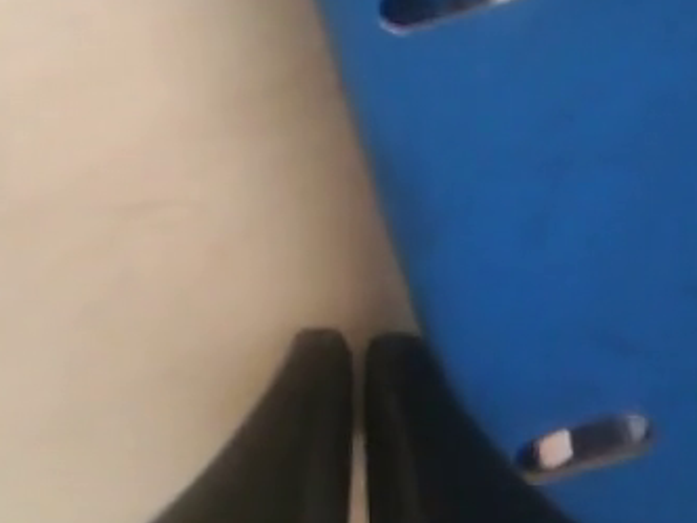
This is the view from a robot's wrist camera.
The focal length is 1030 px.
depth of the surface at <38, 463>
(Unit: cm) Leave out the unit. 12.5
Need depth of the surface at <418, 290> from the camera. (Unit: cm) Leave out the unit. 12.9
What depth does the camera see the surface at <189, 13> at? (Unit: cm) Leave out the unit. 12.3
